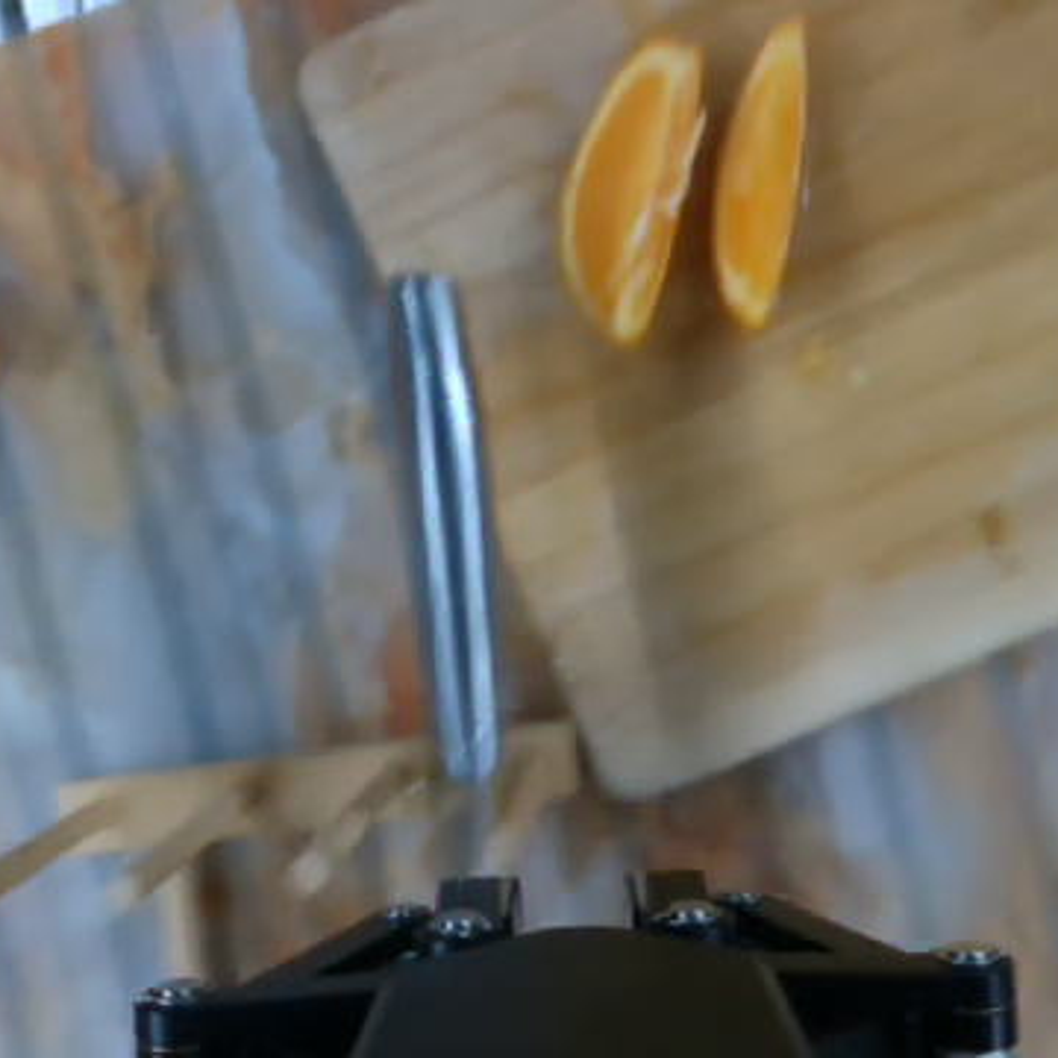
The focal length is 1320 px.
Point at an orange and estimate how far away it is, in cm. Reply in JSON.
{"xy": [624, 189], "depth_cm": 35.9}
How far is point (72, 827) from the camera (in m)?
0.384
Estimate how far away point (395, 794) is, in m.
0.399
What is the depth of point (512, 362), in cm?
38.7
